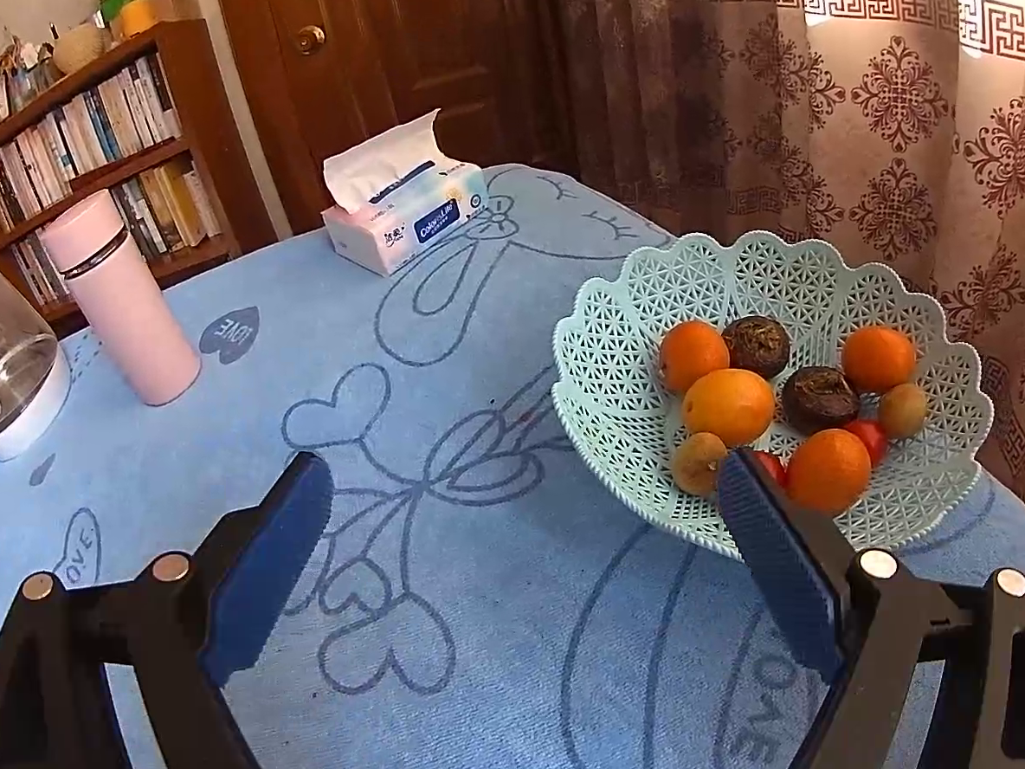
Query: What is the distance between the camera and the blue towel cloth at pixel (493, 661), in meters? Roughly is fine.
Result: About 0.18 m.
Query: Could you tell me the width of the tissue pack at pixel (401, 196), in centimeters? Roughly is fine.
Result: About 13 cm.
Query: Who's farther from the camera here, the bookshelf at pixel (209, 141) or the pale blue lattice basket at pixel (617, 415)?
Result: The bookshelf.
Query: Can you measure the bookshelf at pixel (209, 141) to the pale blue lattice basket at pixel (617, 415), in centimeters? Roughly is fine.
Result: About 113 cm.
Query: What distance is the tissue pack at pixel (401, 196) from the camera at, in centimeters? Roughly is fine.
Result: About 43 cm.
